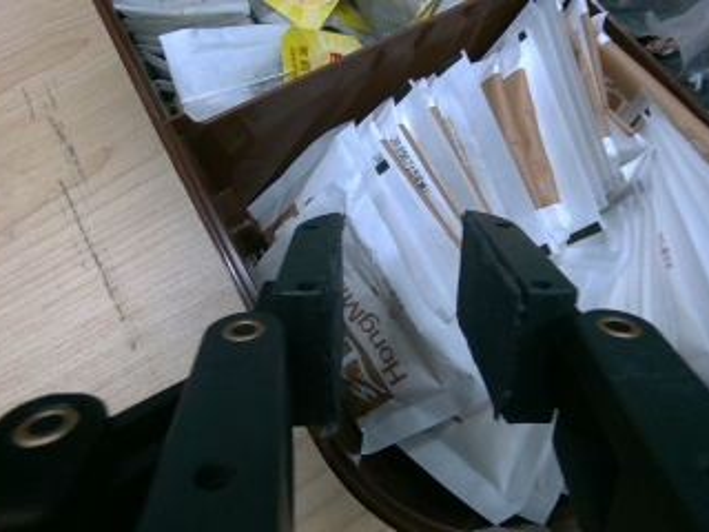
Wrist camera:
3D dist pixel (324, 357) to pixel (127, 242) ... 12 centimeters.
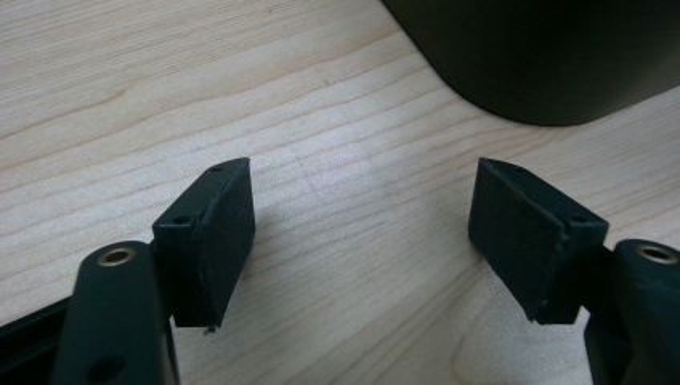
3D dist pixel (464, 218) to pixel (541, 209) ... 4 centimeters.
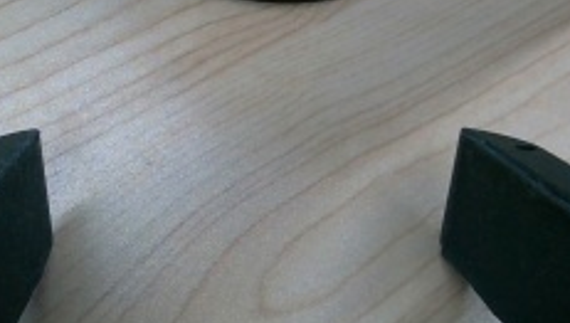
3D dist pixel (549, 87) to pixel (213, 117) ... 7 centimeters.
